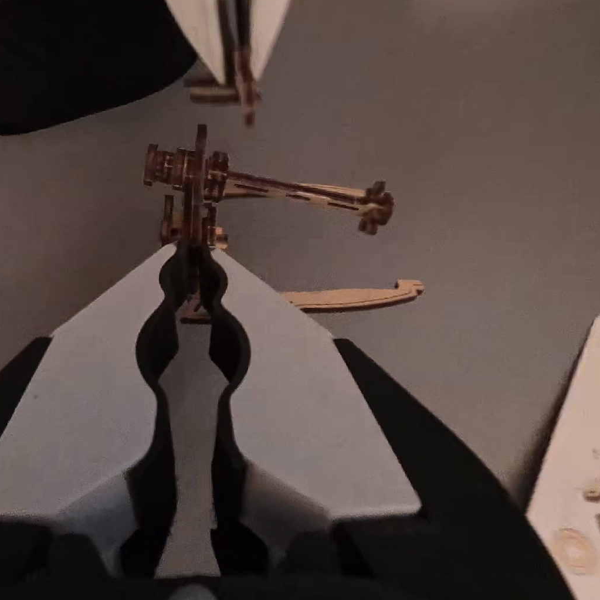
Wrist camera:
Prompt: Not the pixel distance, the real one: how far is the small toothed wheel at 376,206 from pixel 181,539, in inches?
Response: ~7.0 inches.

Prompt: How far does pixel 93,243 lie from the point of view of this shot, in inches?
Response: ~10.7 inches.

Prompt: From where the camera is, is pixel 179,115 the more distant one compared to the small toothed wheel at 376,206? Write 1 for yes and 0 for no.
Response: 1

Prompt: Is pixel 181,539 located more distant from the camera compared to pixel 408,250? Write 1 for yes and 0 for no.
Response: 0

Prompt: How far back from the lens is pixel 572,233, in inches?
Response: ~10.0 inches.

Prompt: Could you estimate how far pixel 595,388 is from the camera, in inches?
Response: ~9.2 inches.

Prompt: how far away is pixel 574,248 from the camera in this shot
Report lengths in inches.
Response: ~10.0 inches.

Prompt: If you stretched a string from pixel 93,243 straight to pixel 179,115, how long would it be, in inches?
Response: ~4.0 inches.

